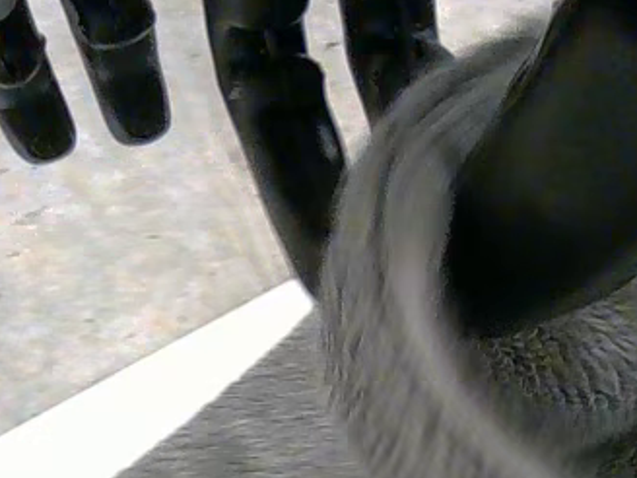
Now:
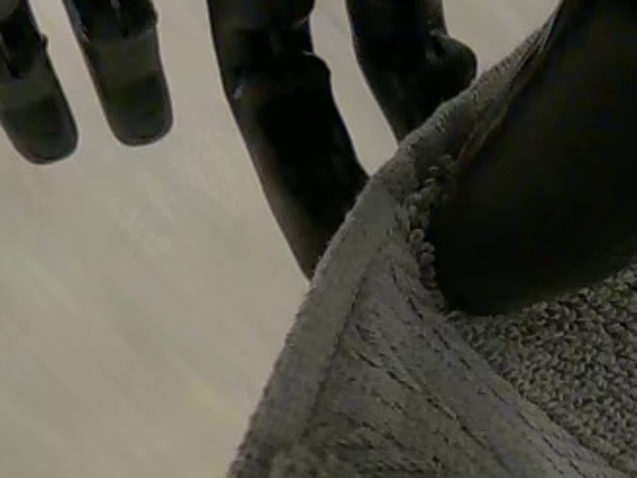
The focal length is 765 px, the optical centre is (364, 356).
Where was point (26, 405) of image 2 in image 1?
out of view
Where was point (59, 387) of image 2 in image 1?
out of view
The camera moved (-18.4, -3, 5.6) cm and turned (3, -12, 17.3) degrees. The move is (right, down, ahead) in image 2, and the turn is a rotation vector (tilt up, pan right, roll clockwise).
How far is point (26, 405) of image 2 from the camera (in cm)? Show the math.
In image 1: out of view, so can't triangulate
Estimated depth ≈ 51.9 cm
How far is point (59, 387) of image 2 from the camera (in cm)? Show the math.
In image 1: out of view, so can't triangulate
Estimated depth ≈ 52.3 cm
